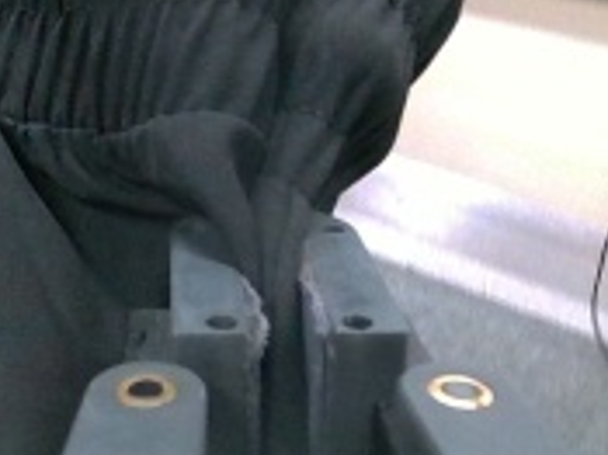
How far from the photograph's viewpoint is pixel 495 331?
1626 mm

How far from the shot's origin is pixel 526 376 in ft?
5.006

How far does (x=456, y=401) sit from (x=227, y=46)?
71 millimetres

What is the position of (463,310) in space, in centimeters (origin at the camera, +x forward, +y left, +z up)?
(167.4, -33.0, -17.7)

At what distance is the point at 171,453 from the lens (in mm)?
62

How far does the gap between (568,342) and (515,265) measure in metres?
0.186

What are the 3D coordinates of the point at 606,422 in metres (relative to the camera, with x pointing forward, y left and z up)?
(1.443, -0.530, -0.348)

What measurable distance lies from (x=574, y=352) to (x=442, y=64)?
24.77 inches

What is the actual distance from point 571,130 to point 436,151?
0.271m

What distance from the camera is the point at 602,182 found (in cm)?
148.7

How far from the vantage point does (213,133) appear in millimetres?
112

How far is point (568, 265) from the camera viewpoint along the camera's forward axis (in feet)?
5.323

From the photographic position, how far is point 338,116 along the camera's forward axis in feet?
0.424

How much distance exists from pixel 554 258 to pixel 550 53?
0.434 meters

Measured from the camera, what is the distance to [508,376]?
1.524 meters

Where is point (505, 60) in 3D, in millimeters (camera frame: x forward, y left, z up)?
(1464, -363, 309)

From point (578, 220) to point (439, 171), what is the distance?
0.284 metres

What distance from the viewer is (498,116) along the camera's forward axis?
59.95 inches
